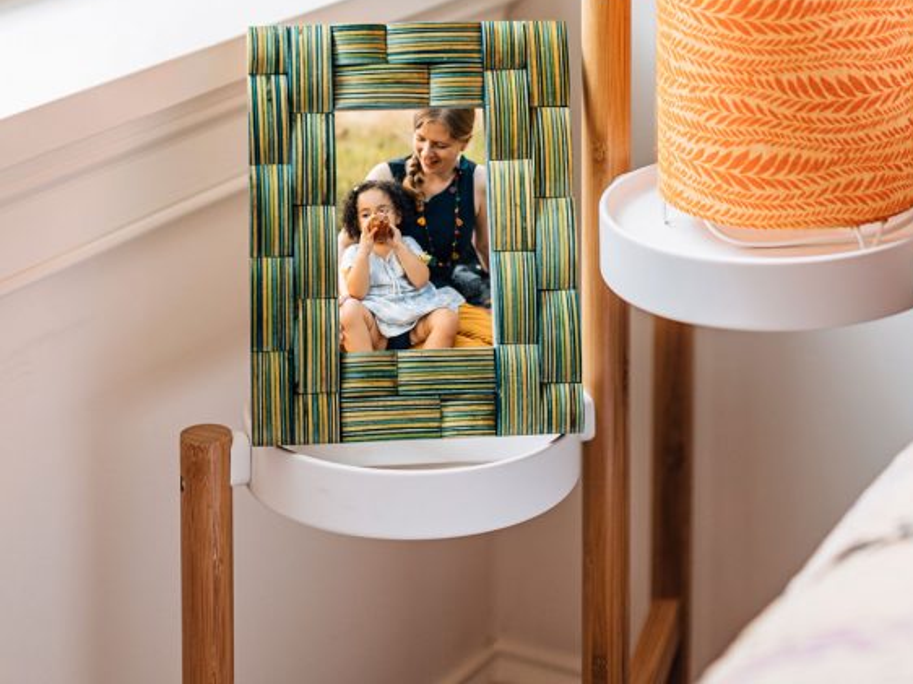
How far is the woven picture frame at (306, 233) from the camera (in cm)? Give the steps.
Edge pixels: (415, 24), (415, 440)
Actual size ≈ 25.0 cm
Apparent size = 440 - 24 = 416 px
Focal length ≈ 3790 px
Distance from the camera = focal length · actual size / apparent size = 3790 · 25.0 / 416 = 227.8 cm
